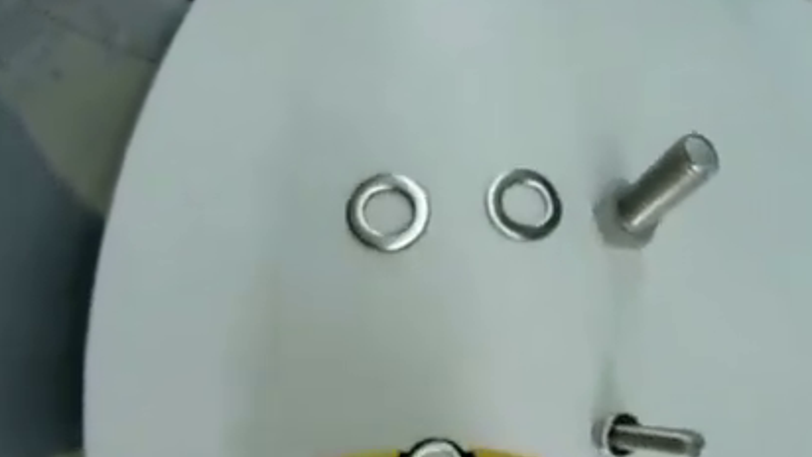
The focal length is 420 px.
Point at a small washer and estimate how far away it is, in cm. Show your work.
Location: (401, 186)
Opposite edges: (347, 212), (428, 212)
Apparent span = 428 - 347 = 81 px
Actual span: about 3.4 cm
Distance = focal length * actual span / apparent span = 420 * 3.4 / 81 = 17.6 cm
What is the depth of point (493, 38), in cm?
21.2
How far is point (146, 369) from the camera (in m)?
0.154
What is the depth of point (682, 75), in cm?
21.7
